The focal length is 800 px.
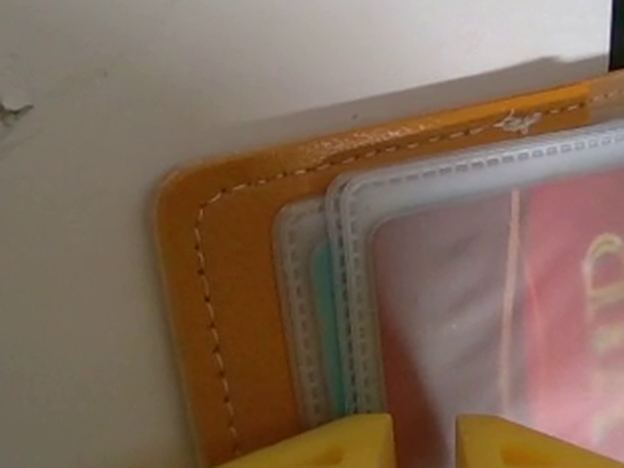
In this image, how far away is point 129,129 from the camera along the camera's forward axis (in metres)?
0.081

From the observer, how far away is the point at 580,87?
103mm

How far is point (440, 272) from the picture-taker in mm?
92

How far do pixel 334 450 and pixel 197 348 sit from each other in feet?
0.059

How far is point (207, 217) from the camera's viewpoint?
0.278ft

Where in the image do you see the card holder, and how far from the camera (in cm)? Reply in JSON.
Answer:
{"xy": [231, 278], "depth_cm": 8.7}

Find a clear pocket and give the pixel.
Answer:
(356,260)

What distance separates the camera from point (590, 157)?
0.319 ft

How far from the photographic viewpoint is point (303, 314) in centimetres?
9.0

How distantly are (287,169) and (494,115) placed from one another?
0.028 m

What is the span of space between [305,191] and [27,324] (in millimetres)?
31

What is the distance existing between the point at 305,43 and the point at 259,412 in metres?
0.041

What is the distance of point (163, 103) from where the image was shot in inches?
3.24

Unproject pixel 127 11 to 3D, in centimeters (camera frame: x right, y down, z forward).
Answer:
(-1.8, -2.2, 7.8)

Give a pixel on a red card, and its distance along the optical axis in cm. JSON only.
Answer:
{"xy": [616, 300], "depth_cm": 10.3}

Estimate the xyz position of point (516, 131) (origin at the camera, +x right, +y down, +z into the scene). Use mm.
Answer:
(26, -13, 97)

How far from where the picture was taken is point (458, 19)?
0.311 ft
